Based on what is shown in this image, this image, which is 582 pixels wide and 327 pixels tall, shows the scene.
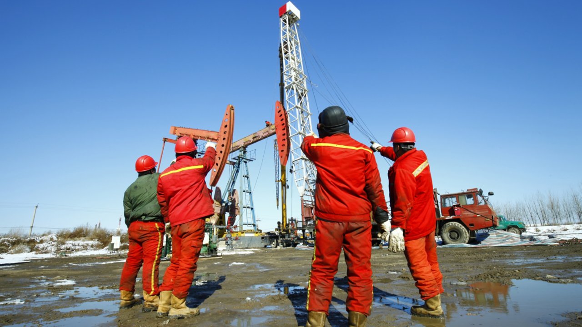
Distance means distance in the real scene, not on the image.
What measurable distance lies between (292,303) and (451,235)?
1175cm

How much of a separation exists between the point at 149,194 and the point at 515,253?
32.1 ft

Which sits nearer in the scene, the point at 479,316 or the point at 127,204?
the point at 479,316

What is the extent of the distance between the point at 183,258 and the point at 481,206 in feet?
44.1

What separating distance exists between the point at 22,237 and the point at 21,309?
27.9 m

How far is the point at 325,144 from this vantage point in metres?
2.38

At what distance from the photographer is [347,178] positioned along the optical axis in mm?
2312

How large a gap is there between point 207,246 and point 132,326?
29.7 ft

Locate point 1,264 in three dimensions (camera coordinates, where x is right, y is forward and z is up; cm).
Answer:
(-1037, 1065, -363)

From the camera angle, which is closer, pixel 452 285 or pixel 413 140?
pixel 413 140

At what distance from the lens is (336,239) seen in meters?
2.19

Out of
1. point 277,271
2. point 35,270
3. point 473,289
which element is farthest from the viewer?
point 35,270

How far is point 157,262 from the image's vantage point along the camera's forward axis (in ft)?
10.9

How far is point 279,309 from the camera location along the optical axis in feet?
9.34

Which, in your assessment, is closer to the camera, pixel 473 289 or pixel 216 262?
pixel 473 289

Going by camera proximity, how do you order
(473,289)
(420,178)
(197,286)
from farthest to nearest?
(197,286) > (473,289) > (420,178)

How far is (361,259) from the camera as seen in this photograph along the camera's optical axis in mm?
2195

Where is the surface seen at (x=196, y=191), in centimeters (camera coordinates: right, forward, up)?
(-99, 311, -29)

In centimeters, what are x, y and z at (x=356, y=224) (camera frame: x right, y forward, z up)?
(49, 221, -45)

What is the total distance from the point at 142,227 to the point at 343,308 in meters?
2.35

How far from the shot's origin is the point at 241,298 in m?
3.49

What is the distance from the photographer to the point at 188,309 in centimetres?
275

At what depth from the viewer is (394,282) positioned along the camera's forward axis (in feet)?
14.0
